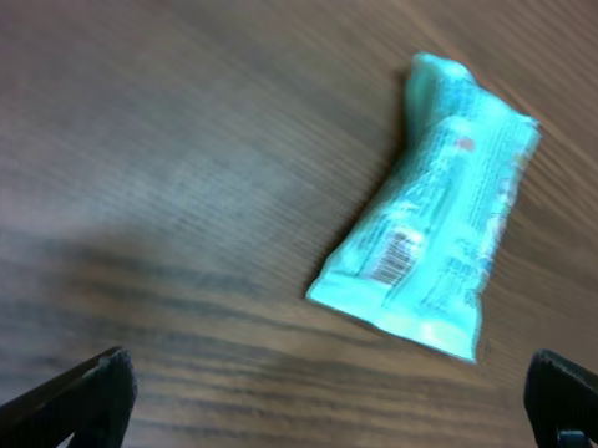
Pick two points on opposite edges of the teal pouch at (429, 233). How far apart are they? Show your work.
True size ≈ 11.8 cm
Edge pixels: (388, 332), (489, 92)
Apparent size = √((489 - 388)² + (332 - 92)²) = 260 px
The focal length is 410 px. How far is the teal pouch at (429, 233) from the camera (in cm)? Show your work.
Depth = focal length · true size / apparent size = 410 · 11.8 / 260 = 18.6 cm
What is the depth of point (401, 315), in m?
0.175
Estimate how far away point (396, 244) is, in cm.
16.7
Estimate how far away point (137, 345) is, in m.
0.143
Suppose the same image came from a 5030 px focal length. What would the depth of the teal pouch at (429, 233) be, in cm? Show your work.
Depth = focal length · true size / apparent size = 5030 · 11.8 / 260 = 228.3 cm
